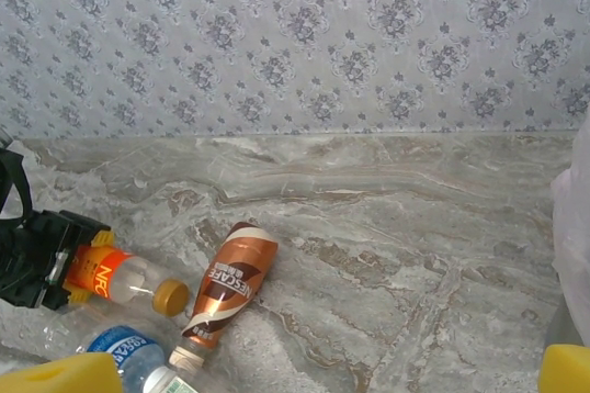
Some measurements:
The gripper backs away from the blue label by moving to the right.
the way the bottle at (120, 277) has to move sideways to be horizontally centred in the shot: right.
Vertical direction in the photo, the bottle to the blue label: down.
